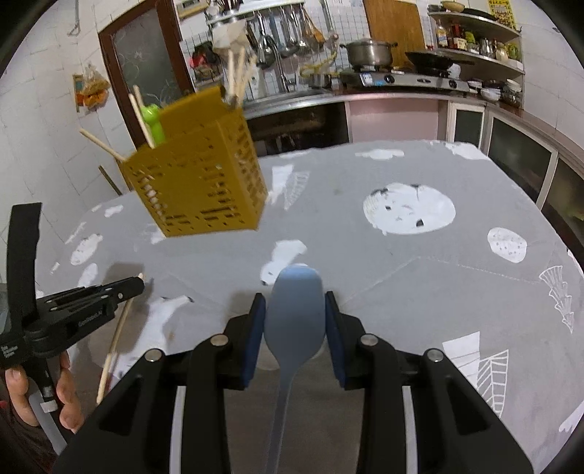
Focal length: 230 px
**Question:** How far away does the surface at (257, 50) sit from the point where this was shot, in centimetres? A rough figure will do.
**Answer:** about 97 centimetres

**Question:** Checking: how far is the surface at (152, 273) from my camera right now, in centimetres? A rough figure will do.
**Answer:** about 24 centimetres

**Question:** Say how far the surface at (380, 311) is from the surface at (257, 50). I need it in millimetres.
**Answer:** about 1466 millimetres

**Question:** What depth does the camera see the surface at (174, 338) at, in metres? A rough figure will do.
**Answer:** about 0.17 metres

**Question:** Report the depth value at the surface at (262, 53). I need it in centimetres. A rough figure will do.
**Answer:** about 99 centimetres

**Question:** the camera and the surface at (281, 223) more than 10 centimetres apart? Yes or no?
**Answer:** yes

